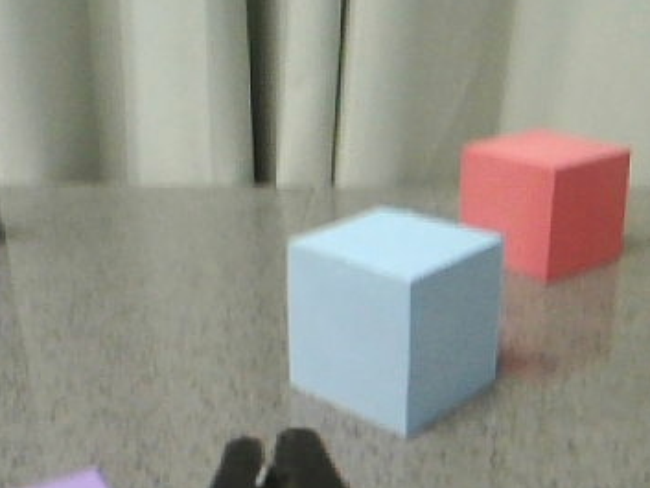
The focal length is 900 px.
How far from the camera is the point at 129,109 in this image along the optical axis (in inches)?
25.87

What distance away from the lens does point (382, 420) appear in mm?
339

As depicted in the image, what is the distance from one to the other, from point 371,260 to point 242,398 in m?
0.08

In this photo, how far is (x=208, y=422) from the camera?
341 millimetres

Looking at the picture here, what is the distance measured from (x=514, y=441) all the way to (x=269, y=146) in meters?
0.38

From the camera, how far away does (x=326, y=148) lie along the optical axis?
0.65 m

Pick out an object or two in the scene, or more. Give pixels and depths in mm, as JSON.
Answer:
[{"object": "red cube", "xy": [544, 199], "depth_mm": 461}]

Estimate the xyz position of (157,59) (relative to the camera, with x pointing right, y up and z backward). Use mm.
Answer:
(-118, 130, -634)

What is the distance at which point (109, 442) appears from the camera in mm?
326

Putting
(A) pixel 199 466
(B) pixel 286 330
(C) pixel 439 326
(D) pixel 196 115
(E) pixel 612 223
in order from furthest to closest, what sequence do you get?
(D) pixel 196 115 → (E) pixel 612 223 → (B) pixel 286 330 → (C) pixel 439 326 → (A) pixel 199 466

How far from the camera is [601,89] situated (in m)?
0.63

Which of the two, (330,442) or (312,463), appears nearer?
(312,463)

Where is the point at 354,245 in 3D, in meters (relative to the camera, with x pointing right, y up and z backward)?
(0.011, -0.001, -0.348)

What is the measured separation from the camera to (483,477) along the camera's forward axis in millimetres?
308

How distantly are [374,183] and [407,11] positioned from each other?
0.390 feet

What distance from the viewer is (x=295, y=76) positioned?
24.56 inches

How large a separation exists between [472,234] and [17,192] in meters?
0.39

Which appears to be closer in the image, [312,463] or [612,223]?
[312,463]
